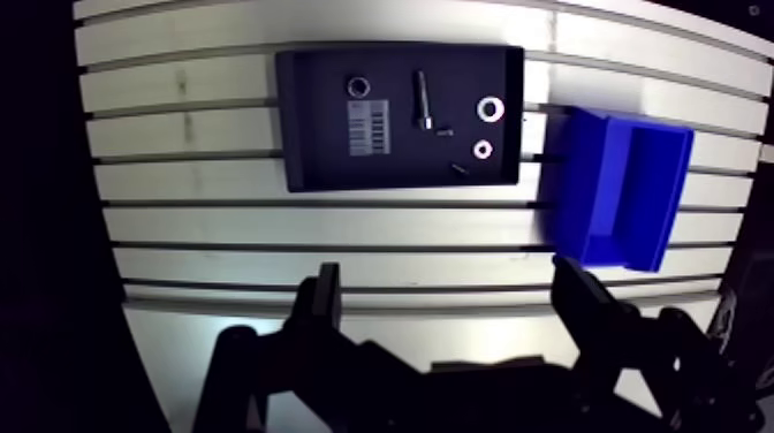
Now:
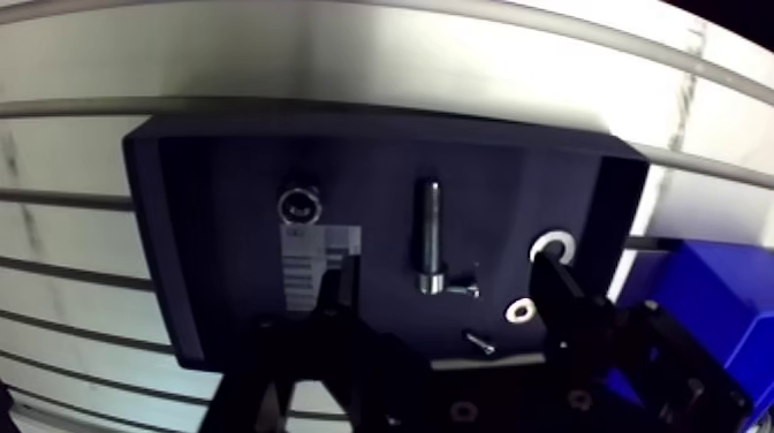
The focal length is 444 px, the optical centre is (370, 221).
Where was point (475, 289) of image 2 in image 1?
[450, 131]
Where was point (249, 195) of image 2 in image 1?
[332, 87]
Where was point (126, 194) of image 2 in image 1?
[263, 95]
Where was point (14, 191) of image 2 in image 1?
[182, 104]
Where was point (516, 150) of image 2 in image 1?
[459, 55]
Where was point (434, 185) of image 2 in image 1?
[421, 72]
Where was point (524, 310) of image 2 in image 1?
[484, 148]
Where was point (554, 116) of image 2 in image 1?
[477, 38]
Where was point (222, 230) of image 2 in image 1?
[317, 109]
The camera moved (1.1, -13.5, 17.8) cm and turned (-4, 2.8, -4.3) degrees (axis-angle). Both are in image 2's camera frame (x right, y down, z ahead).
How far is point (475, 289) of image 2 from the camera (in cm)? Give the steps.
In image 1: (450, 131)
Lens distortion: small
Without the rotation = (450, 131) rotated by (4, -2.8, 4.3) degrees = (437, 105)
Disparity in y = 105 - 289 = -184 px
Pixels from centre = 105 - 221 = -116 px
Depth = (focal length · move down - pixels from centre · move ahead) / disparity = (444 · (-13.5) - (-116) · 17.8) / (-184) = (-5994 - (-2064.8)) / (-184) = -3929.2 / (-184) = 21.4 cm
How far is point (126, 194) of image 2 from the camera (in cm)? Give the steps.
In image 1: (263, 95)
Lens distortion: too large to triangulate
Estimated depth ≈ 19.2 cm
